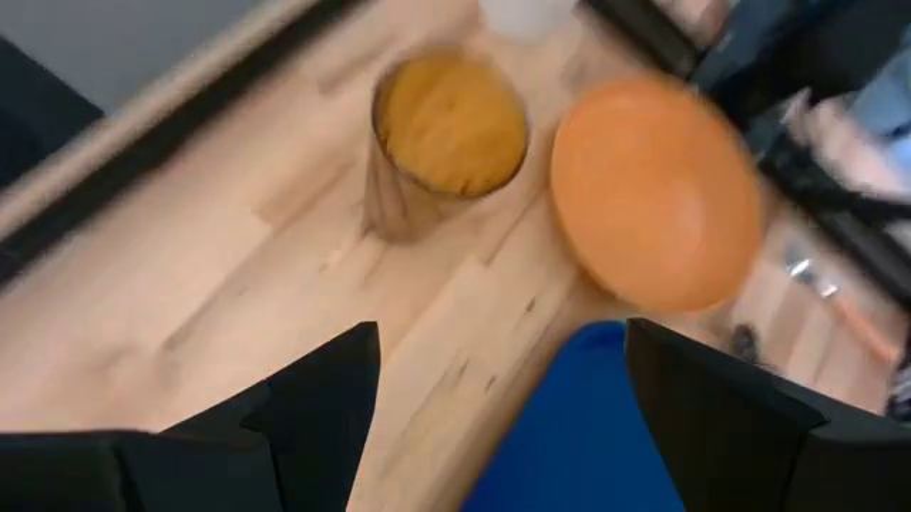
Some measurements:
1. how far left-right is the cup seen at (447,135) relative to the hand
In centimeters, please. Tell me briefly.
1.9 centimetres left, roughly.
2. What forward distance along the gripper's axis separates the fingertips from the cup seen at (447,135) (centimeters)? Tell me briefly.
21.2 centimetres forward.
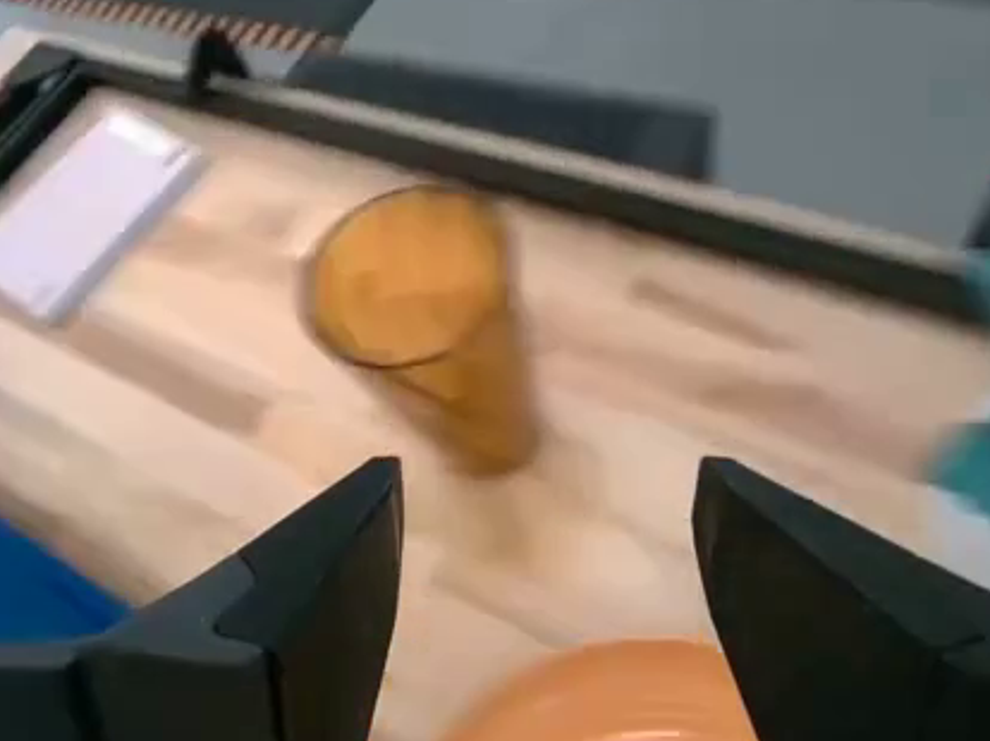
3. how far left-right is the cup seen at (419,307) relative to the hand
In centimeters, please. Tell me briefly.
3.5 centimetres left, roughly.
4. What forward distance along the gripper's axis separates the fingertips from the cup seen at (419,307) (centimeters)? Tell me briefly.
24.4 centimetres forward.
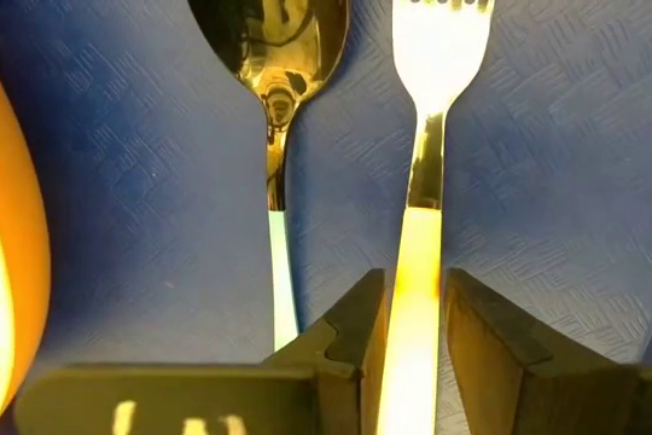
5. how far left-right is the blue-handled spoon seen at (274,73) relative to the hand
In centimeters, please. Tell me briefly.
3.7 centimetres left, roughly.
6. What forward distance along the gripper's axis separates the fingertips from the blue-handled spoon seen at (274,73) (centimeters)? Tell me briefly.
1.4 centimetres forward.
